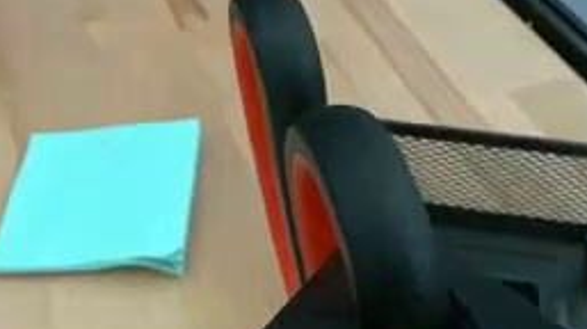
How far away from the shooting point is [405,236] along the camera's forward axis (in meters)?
0.084

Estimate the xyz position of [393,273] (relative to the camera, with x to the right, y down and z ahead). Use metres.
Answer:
(0.011, 0.012, 0.083)

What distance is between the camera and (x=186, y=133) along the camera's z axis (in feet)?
1.082

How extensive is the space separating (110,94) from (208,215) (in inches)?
3.66

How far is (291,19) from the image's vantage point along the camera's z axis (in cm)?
12.0

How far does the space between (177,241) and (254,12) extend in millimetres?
181

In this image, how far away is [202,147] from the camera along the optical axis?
338 mm

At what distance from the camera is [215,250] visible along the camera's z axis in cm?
29.8

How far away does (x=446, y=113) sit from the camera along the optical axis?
36.0 cm

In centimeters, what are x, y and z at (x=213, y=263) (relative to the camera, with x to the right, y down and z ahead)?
(-3.1, 3.9, 29.3)

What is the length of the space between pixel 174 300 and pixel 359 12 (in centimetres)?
20.8

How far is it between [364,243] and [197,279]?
211mm

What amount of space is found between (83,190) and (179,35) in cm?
12.0

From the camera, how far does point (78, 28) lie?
0.400 m

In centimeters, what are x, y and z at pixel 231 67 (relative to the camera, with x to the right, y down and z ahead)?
(-3.1, -5.0, 37.9)

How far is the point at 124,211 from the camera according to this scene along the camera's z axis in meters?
0.302

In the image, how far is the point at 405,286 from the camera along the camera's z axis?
0.083 metres
